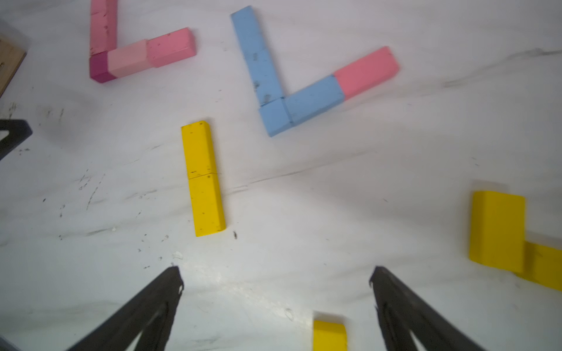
To point straight at the small yellow block at (x=196, y=132), the robot's hand shifts in its camera picture up.
Taken left-right from the claw, the smaller yellow block at (x=209, y=223) is located 7 centimeters left.
For the fingertips to be even with the smaller yellow block at (x=209, y=223), the arm must advance 10 centimeters.
With respect to the fingers, the small yellow block at (x=196, y=132) is located on the left.
